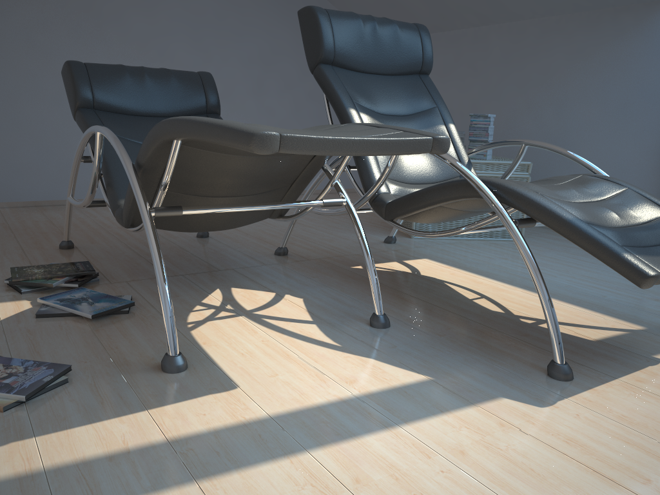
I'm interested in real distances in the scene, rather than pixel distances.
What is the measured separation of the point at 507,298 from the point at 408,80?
126cm

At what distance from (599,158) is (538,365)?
2.58 meters

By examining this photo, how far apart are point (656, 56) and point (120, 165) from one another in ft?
10.5

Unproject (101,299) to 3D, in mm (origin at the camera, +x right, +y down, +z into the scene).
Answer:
(-860, 195, 2150)

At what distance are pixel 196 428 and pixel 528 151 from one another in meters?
3.67

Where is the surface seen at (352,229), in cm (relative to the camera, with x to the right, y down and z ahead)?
(16, -12, 389)

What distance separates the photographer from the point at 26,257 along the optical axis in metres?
2.83

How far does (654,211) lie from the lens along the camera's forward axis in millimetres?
2008

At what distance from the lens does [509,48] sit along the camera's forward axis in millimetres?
4386

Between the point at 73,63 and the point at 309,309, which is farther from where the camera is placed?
the point at 73,63

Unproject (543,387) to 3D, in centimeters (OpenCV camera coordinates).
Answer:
(61, 40, 163)

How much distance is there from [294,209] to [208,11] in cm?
180

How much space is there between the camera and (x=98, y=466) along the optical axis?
119cm

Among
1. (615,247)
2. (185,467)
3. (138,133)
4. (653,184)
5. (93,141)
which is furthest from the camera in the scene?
(653,184)

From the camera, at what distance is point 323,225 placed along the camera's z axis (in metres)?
3.99

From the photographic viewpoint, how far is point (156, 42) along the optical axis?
456 centimetres

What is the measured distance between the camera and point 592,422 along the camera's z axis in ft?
4.74

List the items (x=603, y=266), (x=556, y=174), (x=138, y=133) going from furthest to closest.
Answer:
(x=556, y=174), (x=603, y=266), (x=138, y=133)

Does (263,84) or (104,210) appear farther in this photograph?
(263,84)

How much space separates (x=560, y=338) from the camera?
66.9 inches

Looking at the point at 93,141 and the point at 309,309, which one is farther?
the point at 93,141

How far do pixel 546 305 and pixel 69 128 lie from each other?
12.7ft

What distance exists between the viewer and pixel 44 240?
320 centimetres
